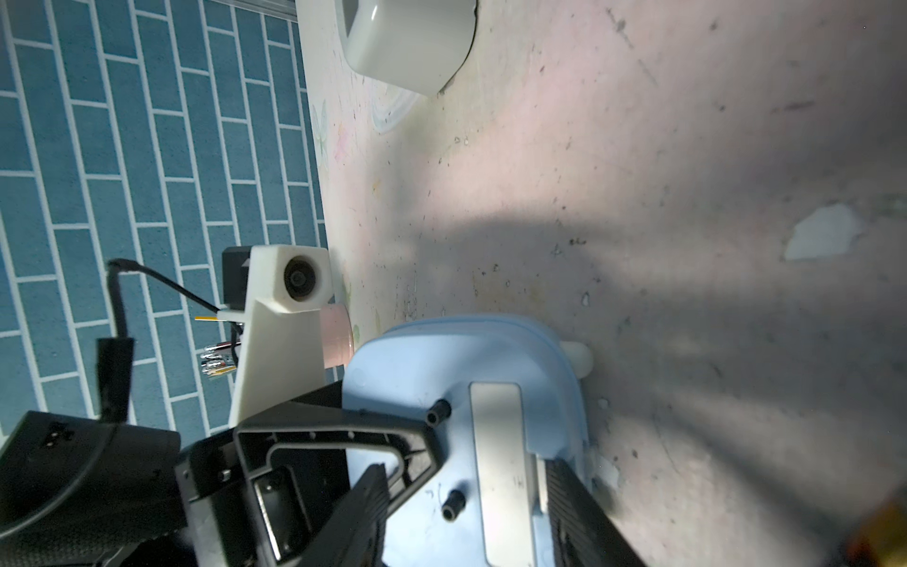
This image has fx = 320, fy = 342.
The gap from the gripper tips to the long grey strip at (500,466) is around 0.012 m.
